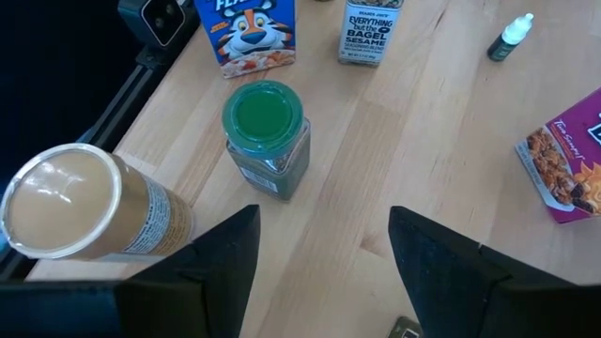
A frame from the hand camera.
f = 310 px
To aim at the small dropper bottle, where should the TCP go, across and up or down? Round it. right: 7 inches, then up: 3 inches
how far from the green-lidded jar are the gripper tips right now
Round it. 3 inches
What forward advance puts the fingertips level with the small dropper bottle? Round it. 8 inches
